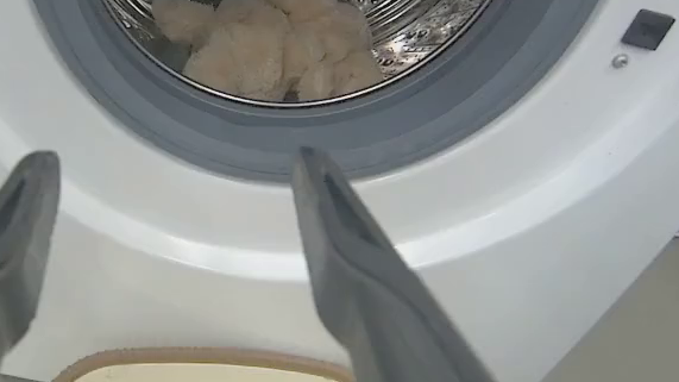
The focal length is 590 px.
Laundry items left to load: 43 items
Measure the spot @ 270,41 to pixel 404,35, straight line.
Answer:
0.18 metres
Checking: how far is pixel 33,39 from my camera right now?
Answer:
0.33 metres
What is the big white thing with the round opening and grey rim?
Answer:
It looks like a front-loading washing machine or dryer.
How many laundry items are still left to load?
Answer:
There are 43 items left to load.
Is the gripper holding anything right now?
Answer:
Nothing, its jaws are open and empty.
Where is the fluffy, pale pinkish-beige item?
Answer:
It is inside the shiny metal drum.
